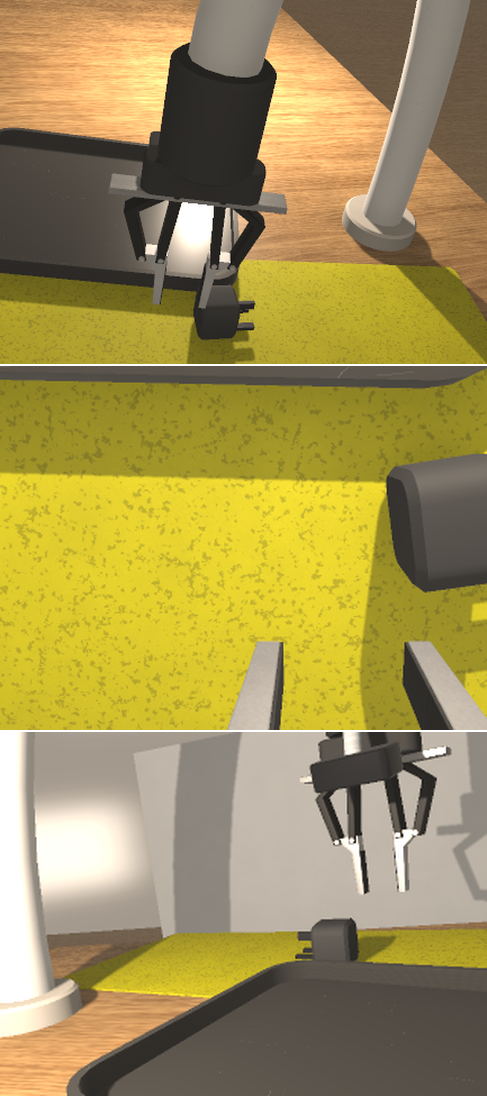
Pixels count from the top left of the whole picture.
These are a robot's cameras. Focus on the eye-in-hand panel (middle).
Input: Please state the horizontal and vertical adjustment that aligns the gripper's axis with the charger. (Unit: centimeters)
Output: right 3.7; up 3.4
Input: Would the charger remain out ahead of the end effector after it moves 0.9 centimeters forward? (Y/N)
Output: Y
